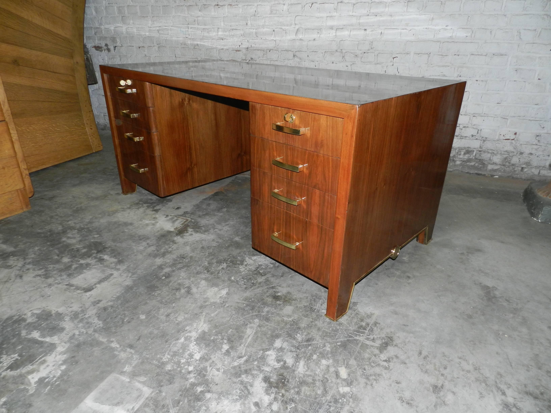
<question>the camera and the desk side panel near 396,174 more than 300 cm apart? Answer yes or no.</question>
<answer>no</answer>
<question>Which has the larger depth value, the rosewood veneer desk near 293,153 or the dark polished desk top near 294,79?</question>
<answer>the dark polished desk top</answer>
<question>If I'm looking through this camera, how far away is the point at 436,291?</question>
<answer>210 cm</answer>
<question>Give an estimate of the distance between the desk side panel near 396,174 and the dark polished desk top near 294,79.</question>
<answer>69 cm</answer>
